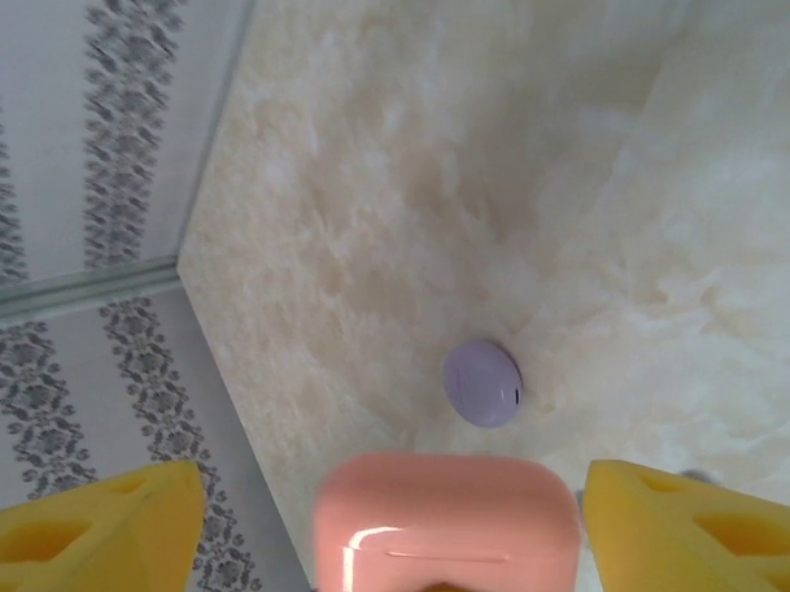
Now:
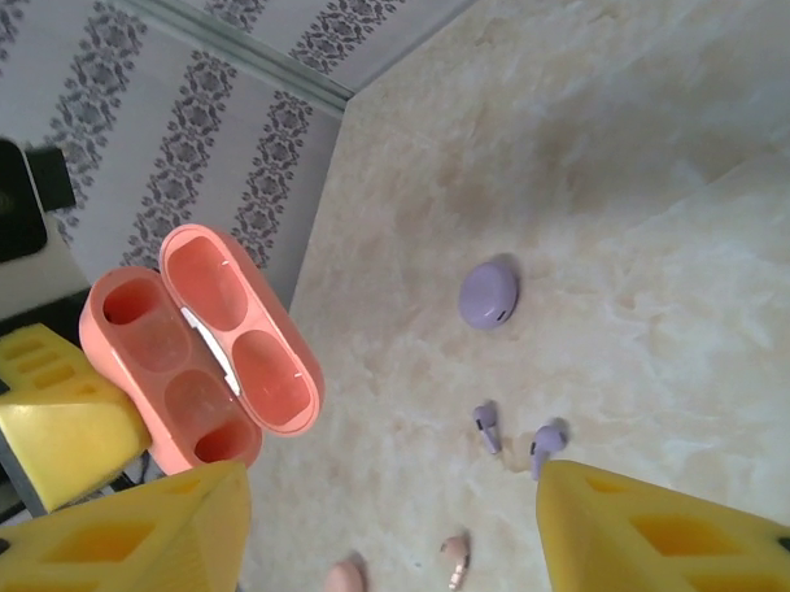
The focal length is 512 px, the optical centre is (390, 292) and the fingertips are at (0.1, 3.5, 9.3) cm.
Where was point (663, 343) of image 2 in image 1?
[743, 319]
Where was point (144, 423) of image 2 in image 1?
out of view
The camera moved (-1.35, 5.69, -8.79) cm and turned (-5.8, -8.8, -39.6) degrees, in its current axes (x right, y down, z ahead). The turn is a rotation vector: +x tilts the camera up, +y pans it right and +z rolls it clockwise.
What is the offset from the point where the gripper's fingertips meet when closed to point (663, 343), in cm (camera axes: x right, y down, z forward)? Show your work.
Same point in image 1: (743, 319)
Lens distortion: small
With the camera's turn undone = (743, 319) rotated by (5.8, 8.8, 39.6) degrees = (761, 538)
Shift in y = 538 - 343 = 195 px
Pixels from centre = 538 - 292 = 246 px
Depth = (focal length * move down - pixels from centre * move ahead) / shift = (512 * 5.69 - 246 * (-8.79)) / 195 = (2913.28 - (-2162.34)) / 195 = 5075.62 / 195 = 26.0 cm
Right of the camera = (x - centre x) * depth / focal length = (663 - 390) * 26.0 / 512 = 13.9 cm
Down from the camera = (y - centre y) * depth / focal length = (343 - 292) * 26.0 / 512 = 2.6 cm
Offset = (right, down, depth) - fingertips = (13.9, 2.6, 26.0) - (0.1, 3.5, 9.3) = (13.8, -0.9, 16.7) cm
Between the fingers? no
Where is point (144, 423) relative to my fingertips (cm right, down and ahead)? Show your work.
Same point in image 1: out of view, so can't triangulate
Depth ~ 12.8 cm
Right of the camera = (x - centre x) * depth / focal length = (144 - 390) * 12.8 / 512 = -6.2 cm
Down from the camera = (y - centre y) * depth / focal length = (423 - 292) * 12.8 / 512 = 3.3 cm
Offset = (right, down, depth) - fingertips = (-6.2, 3.3, 12.8) - (0.1, 3.5, 9.3) = (-6.3, -0.2, 3.5) cm
Between the fingers? no
